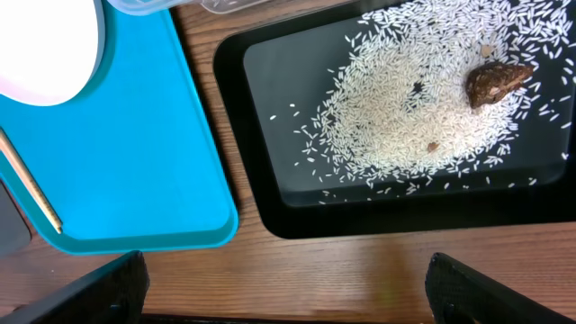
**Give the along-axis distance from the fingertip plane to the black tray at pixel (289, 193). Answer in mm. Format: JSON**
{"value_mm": 192}

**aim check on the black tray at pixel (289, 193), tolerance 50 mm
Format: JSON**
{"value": false}

